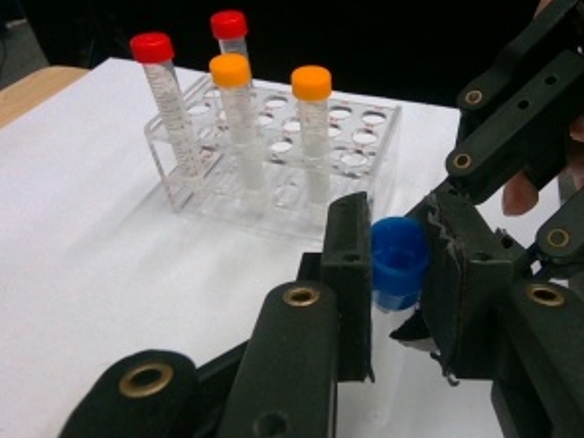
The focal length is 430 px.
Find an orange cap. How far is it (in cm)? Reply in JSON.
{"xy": [312, 75], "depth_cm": 22.7}
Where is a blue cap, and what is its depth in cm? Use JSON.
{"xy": [399, 239], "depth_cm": 9.5}
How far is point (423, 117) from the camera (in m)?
0.42
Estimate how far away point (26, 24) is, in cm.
205.1
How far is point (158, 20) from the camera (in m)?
1.17
